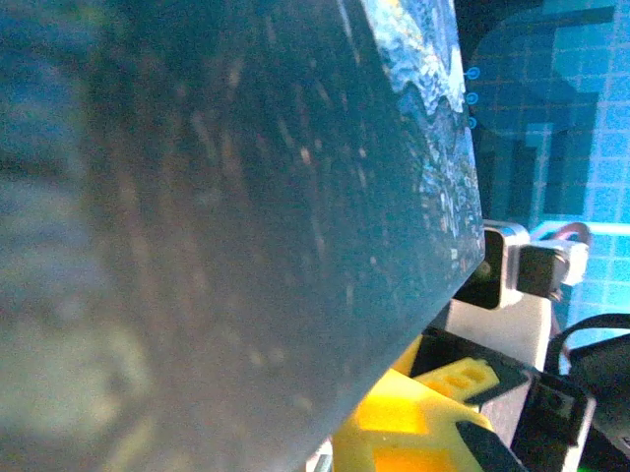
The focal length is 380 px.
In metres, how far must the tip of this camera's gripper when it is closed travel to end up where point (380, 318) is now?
0.03

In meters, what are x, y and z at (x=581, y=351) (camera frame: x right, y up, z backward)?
(0.156, -0.068, -0.222)

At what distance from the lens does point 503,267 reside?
0.596 feet

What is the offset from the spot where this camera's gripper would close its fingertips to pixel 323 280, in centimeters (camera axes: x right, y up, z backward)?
(0.0, 2.8, 3.7)

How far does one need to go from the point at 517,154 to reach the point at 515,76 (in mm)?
115

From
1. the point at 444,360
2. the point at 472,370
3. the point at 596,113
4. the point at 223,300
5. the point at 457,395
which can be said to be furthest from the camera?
the point at 596,113

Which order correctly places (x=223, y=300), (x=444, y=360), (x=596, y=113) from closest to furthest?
(x=223, y=300)
(x=444, y=360)
(x=596, y=113)

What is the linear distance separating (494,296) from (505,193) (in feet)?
1.53

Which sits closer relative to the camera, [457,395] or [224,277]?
[224,277]

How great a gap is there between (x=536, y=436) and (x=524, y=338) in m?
0.05

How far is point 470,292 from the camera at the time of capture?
199mm

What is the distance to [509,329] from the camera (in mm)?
202

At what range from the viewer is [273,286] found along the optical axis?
0.157ft

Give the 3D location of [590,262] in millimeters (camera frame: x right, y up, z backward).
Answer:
(416, -40, -573)

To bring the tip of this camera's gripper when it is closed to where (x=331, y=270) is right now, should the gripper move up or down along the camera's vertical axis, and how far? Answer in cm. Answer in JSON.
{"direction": "up", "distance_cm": 2.9}

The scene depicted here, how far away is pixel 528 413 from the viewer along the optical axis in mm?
167

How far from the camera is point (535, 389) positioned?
0.548ft

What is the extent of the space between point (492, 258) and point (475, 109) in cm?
47.9

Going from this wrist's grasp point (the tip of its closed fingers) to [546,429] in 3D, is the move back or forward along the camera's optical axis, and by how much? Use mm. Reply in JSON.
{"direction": "forward", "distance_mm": 73}

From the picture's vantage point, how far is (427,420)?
6.3cm

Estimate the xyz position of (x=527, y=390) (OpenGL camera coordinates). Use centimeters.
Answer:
(8.5, -6.2, -15.1)

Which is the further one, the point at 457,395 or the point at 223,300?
the point at 457,395

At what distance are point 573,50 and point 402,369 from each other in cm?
57.3

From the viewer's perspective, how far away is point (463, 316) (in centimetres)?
21.1

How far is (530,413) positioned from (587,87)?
0.55 m

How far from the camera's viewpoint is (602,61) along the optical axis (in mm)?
523

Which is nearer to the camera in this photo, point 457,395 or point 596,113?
point 457,395
